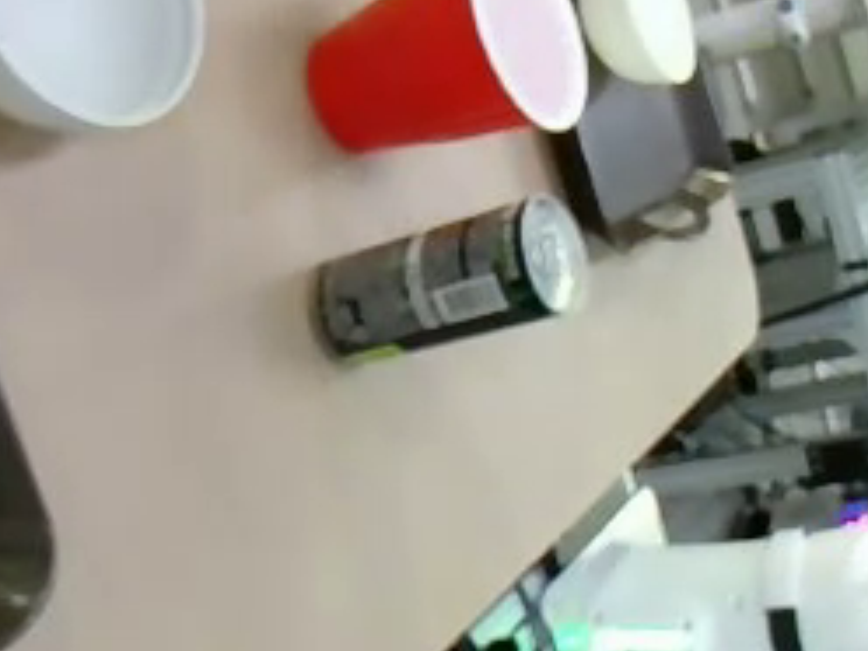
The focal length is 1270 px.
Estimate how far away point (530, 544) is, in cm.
70.1
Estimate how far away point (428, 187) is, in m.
0.663
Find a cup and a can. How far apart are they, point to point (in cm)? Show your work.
Cup: pixel (463, 54), depth ≈ 52.1 cm
Can: pixel (502, 267), depth ≈ 50.2 cm
Offset across the image ≈ 9.7 cm
Depth offset = 52.1 - 50.2 = 1.9 cm
Distance = sqrt(offset across the image^2 + depth offset^2) = sqrt(9.7^2 + 1.9^2) = 9.9 cm
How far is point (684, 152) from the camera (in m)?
1.001
